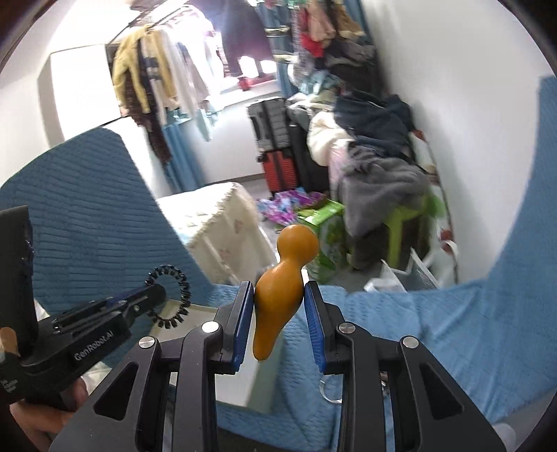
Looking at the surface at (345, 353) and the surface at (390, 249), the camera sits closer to the surface at (345, 353).
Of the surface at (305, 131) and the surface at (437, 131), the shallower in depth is the surface at (437, 131).
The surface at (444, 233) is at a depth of 0.613 metres.
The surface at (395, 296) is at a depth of 0.397 metres.
